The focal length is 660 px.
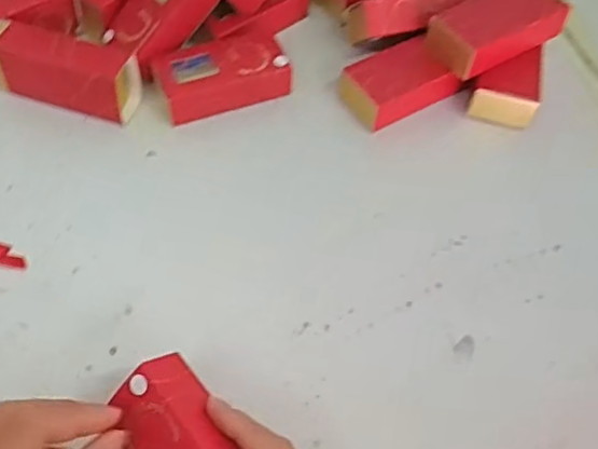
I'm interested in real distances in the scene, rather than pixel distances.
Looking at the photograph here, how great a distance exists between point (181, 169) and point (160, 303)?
0.392 feet

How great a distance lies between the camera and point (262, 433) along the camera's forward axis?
0.32 meters

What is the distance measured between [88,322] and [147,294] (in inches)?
1.65

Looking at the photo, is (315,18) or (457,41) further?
(315,18)

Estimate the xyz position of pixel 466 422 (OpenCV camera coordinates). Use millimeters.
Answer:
(105, 125, 419)

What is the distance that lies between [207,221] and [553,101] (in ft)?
1.00

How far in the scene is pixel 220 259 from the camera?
46.6 cm

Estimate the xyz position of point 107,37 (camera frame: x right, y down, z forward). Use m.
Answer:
(-0.160, -0.156, 0.545)

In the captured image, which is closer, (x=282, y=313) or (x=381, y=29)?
(x=282, y=313)

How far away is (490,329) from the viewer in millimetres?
450

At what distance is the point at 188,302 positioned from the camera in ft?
1.45

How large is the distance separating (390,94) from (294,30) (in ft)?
0.41

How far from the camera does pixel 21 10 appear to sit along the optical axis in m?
0.54

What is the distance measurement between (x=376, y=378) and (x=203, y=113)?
0.25m

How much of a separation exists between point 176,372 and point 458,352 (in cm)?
19.6

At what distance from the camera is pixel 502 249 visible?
48.1 centimetres

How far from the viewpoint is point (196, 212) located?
0.49 meters

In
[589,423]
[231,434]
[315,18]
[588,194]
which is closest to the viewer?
[231,434]

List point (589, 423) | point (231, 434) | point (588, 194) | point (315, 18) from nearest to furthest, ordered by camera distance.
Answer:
point (231, 434) < point (589, 423) < point (588, 194) < point (315, 18)

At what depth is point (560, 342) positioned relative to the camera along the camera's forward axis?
451 millimetres

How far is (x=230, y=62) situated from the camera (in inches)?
20.92

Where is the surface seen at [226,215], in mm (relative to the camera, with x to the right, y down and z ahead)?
(-54, -7, 490)

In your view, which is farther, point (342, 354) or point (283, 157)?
point (283, 157)
